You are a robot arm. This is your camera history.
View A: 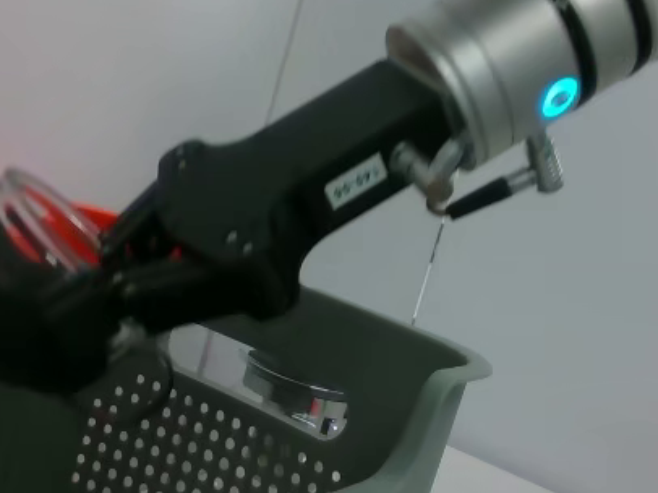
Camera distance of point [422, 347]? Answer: approx. 41.5 cm
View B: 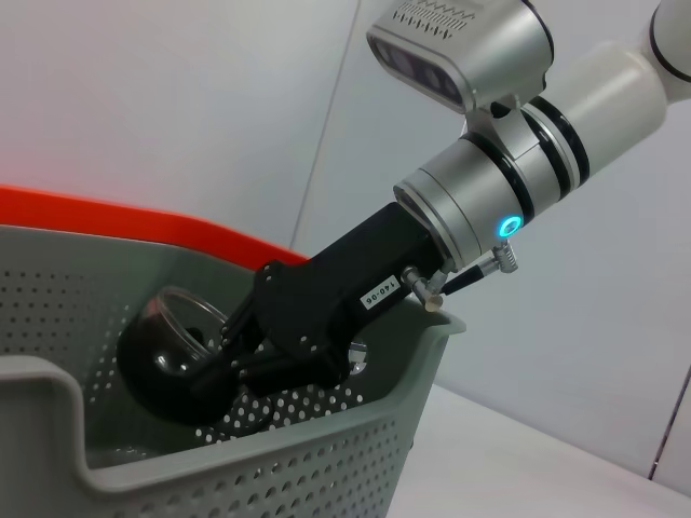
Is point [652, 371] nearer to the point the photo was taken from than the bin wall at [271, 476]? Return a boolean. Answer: false
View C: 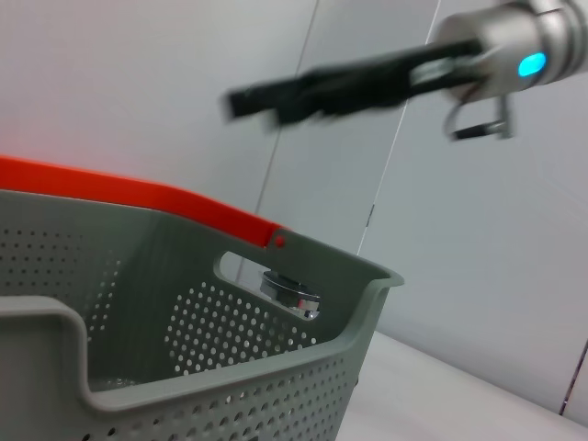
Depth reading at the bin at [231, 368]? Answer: approx. 24.2 cm
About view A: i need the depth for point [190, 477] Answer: approx. 48.2 cm
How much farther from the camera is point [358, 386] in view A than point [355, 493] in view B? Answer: 10.6 cm
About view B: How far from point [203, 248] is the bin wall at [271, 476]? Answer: approx. 28.2 cm
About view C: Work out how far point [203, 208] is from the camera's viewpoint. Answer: approx. 50.8 cm
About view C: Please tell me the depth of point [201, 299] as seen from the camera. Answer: approx. 50.2 cm
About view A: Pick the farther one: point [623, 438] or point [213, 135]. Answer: point [623, 438]
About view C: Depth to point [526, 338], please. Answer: approx. 86.5 cm
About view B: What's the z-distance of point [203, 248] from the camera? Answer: approx. 50.7 cm
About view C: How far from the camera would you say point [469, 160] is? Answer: approx. 92.9 cm
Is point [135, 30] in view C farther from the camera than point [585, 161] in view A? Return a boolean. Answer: false
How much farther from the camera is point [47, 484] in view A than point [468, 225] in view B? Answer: 16.9 cm
